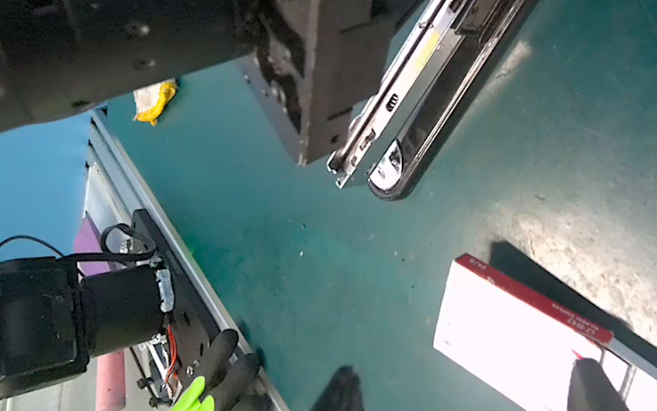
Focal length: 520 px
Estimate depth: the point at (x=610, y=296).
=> Approximately 18.5 cm
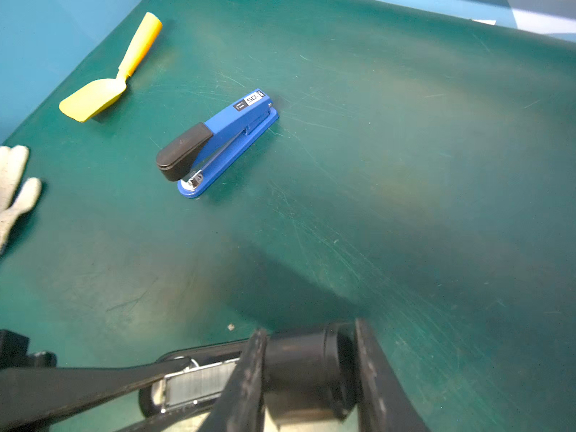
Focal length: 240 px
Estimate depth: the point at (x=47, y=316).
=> Approximately 30.0 cm
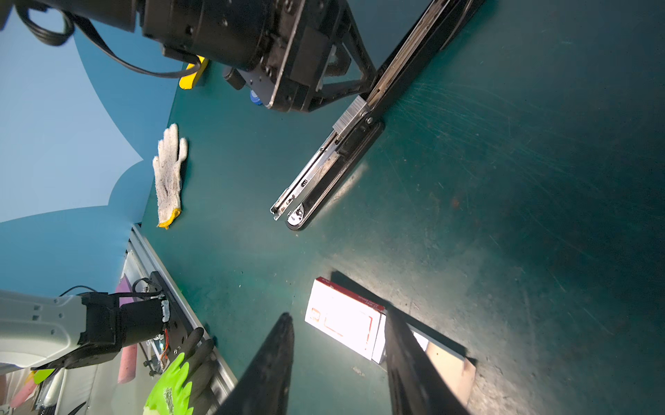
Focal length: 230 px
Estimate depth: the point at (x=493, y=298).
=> Approximately 16.1 cm
